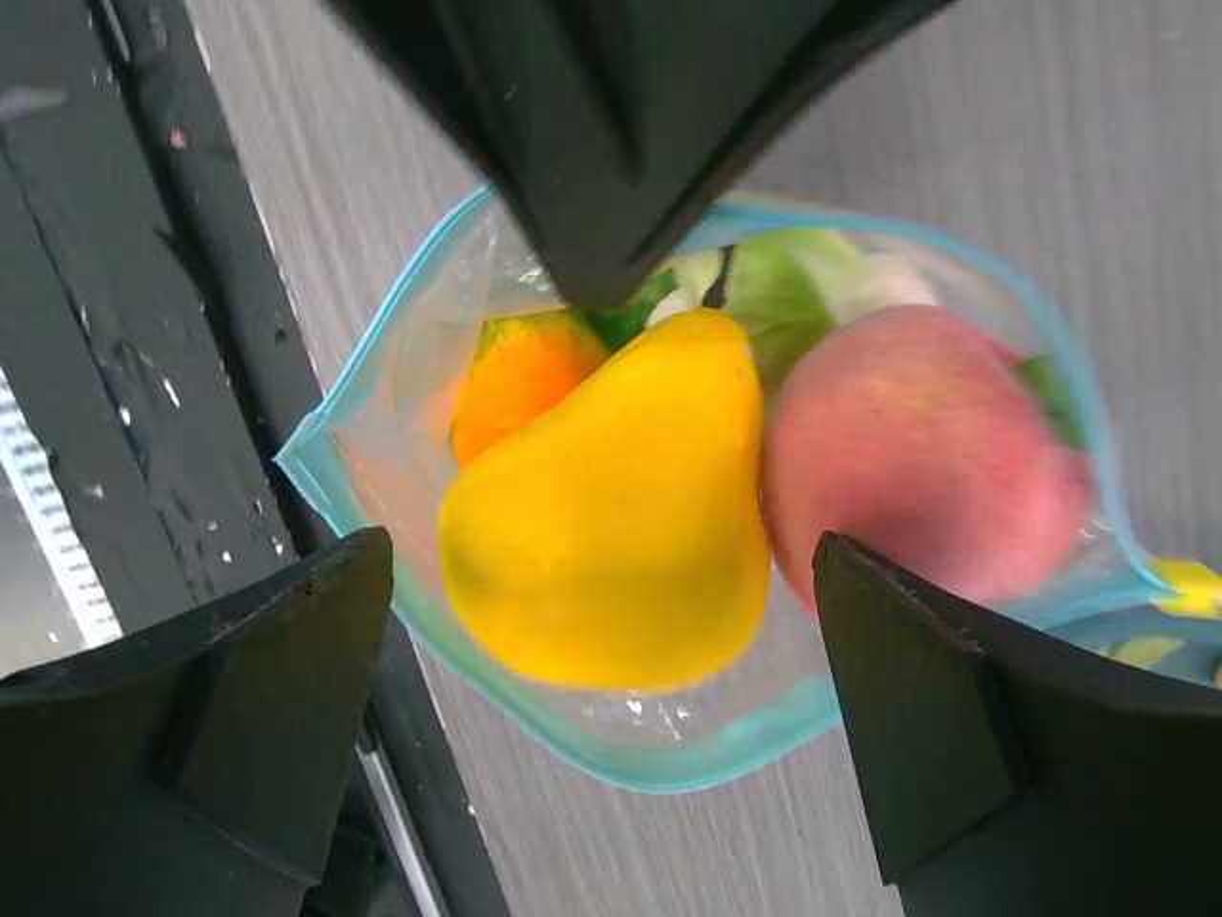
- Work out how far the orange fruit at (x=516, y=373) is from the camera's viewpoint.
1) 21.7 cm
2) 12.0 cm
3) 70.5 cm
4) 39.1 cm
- 1
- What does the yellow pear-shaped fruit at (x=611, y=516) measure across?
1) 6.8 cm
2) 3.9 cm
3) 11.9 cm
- 1
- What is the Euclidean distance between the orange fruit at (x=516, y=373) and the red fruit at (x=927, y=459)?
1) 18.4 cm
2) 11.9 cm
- 2
